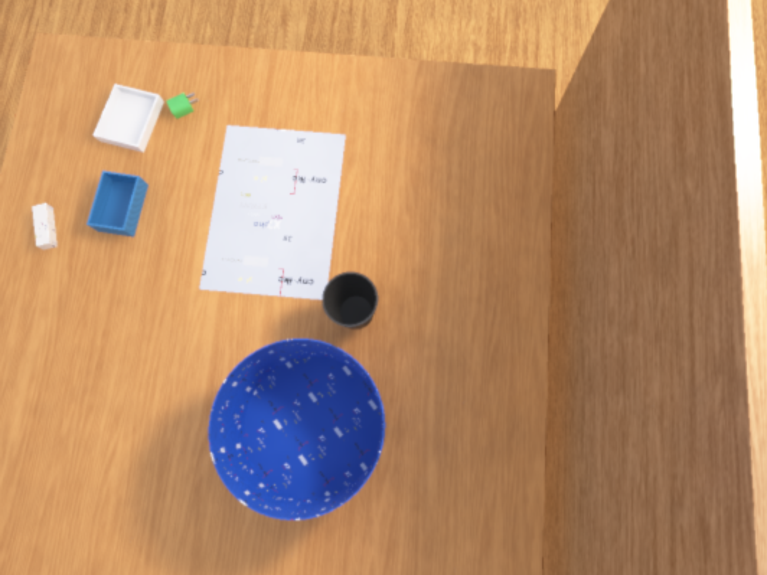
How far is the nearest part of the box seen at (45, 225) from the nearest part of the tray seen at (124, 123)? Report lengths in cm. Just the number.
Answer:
14
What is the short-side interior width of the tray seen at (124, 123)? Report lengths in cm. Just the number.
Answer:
8
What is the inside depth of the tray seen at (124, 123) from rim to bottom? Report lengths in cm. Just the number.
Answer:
2
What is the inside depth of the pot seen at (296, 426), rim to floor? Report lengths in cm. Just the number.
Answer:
14
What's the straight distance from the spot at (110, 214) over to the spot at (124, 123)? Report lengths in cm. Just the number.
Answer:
17
